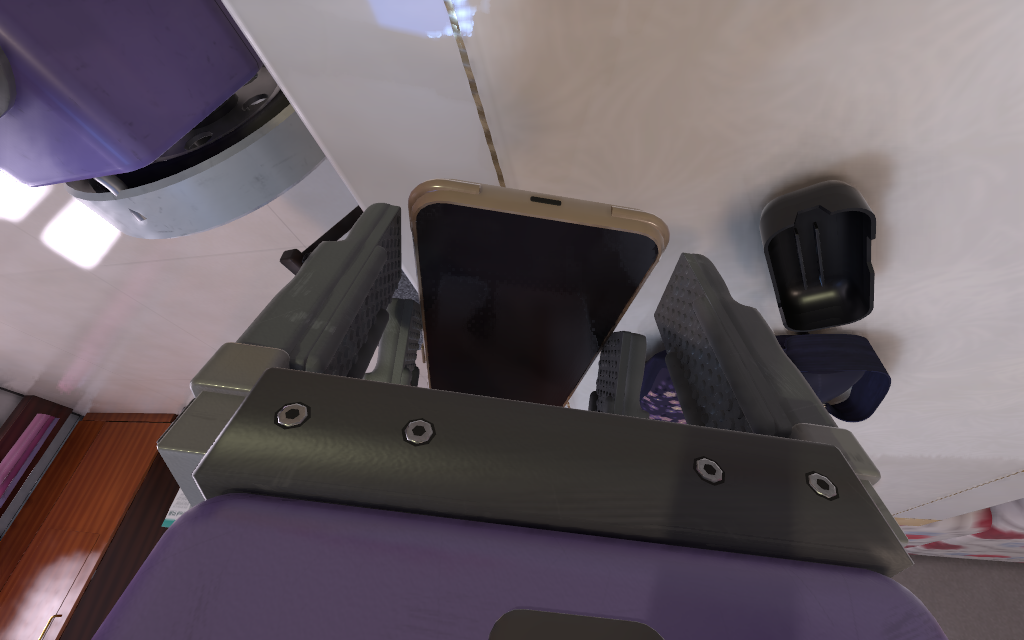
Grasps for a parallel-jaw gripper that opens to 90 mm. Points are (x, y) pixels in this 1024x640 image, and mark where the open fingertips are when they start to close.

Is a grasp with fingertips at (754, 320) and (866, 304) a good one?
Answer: No

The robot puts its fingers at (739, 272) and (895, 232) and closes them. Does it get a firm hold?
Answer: Yes

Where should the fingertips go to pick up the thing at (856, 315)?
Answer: [[746, 269], [884, 232]]

